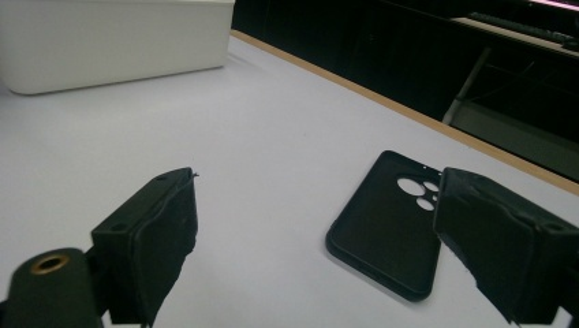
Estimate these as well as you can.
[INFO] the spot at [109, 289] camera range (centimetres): 6.3
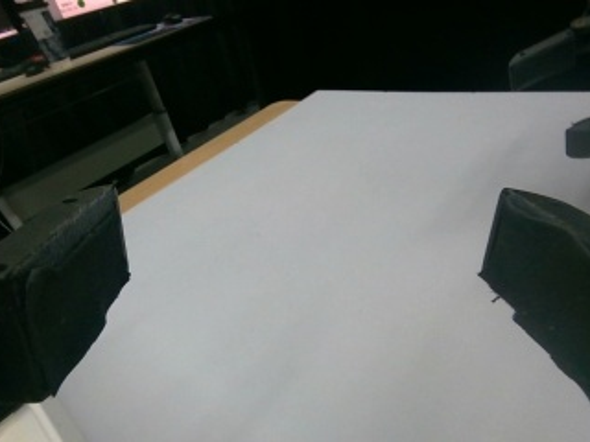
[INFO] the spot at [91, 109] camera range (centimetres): 185.7
